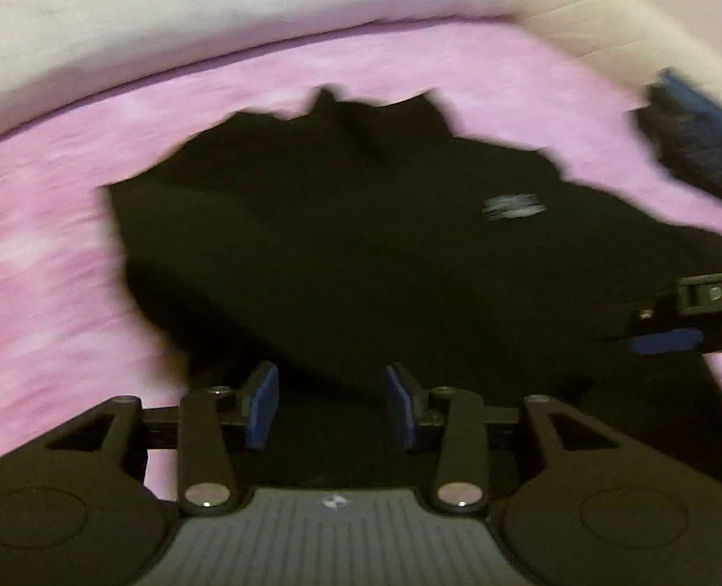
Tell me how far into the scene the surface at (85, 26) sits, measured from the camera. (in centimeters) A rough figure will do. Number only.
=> 38
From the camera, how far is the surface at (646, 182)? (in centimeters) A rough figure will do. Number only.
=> 58
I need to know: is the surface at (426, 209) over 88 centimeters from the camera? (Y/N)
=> N
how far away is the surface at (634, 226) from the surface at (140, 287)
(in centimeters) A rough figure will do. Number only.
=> 50
